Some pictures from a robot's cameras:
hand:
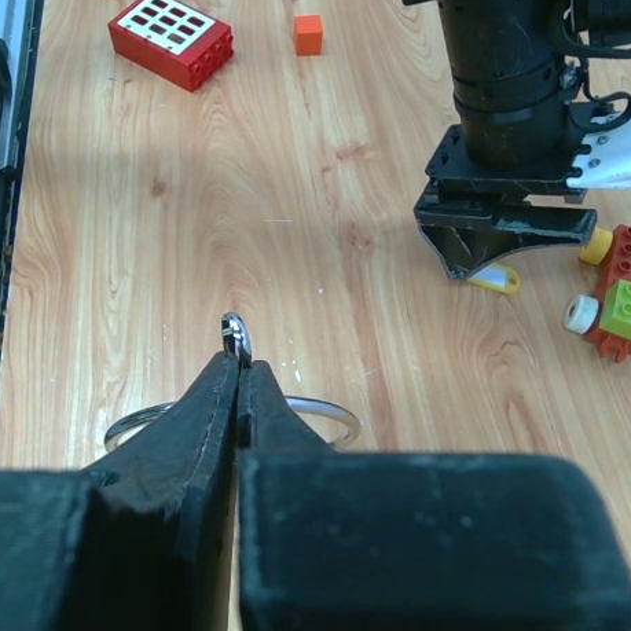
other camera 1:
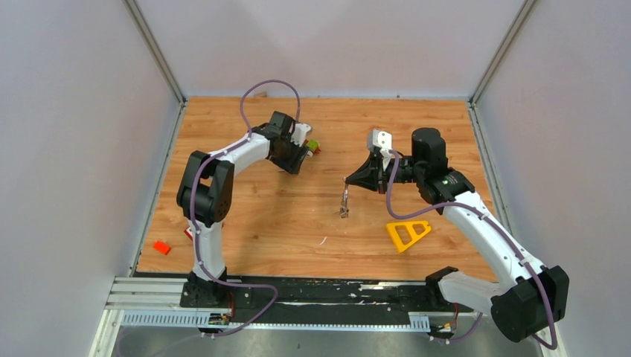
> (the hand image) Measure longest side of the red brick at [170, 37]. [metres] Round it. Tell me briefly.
In real life, the red brick at [170, 37] is about 0.10 metres long.
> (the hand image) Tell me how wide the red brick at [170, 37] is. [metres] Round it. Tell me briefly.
The real width of the red brick at [170, 37] is roughly 0.07 metres.
